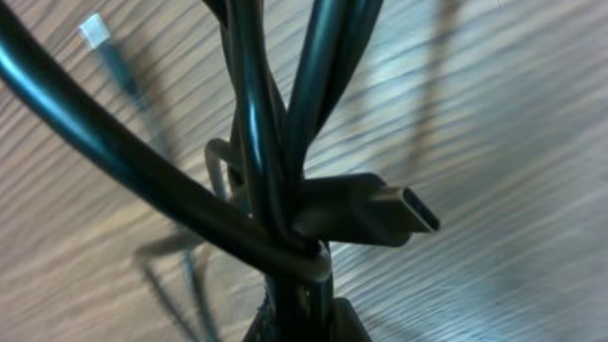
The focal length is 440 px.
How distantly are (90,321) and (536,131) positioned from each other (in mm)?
261

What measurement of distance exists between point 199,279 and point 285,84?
11.4 centimetres

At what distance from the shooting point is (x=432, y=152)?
198mm

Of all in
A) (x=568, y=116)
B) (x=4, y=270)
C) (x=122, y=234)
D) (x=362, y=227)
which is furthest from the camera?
(x=4, y=270)

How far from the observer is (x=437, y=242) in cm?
20.1

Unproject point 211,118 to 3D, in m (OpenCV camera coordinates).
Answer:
(-0.047, -0.027, 0.225)

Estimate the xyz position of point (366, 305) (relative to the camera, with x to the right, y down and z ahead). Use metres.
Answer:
(0.031, 0.066, 0.214)

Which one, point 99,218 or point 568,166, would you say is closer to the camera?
point 568,166

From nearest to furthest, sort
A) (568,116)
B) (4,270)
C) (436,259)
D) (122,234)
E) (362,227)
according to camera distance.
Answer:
(362,227), (568,116), (436,259), (122,234), (4,270)

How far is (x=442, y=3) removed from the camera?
0.189 m

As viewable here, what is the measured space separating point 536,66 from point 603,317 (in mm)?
115

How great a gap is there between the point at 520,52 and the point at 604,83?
0.037m

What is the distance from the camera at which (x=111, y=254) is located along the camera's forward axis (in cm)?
25.0

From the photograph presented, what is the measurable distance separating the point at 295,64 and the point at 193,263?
119 millimetres

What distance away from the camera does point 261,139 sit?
0.075 meters

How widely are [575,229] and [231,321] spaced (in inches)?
6.84

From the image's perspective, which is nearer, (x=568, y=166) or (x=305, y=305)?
(x=305, y=305)

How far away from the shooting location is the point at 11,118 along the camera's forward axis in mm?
259

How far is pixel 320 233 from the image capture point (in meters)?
0.080

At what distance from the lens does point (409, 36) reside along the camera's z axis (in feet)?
0.639

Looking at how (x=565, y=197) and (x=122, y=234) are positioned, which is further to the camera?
(x=122, y=234)

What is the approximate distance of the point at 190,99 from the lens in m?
0.227

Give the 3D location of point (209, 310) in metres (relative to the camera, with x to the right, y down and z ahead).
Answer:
(-0.051, 0.075, 0.237)
